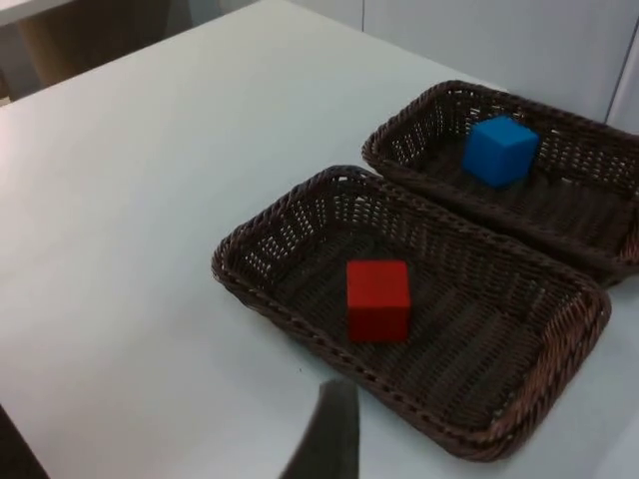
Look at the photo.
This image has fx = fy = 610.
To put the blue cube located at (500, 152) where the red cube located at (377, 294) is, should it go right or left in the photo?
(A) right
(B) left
B
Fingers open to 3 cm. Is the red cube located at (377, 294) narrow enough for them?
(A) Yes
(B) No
B
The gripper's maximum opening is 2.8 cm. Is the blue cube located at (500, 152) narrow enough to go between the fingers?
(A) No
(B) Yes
A
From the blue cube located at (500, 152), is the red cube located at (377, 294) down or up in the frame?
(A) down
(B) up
A
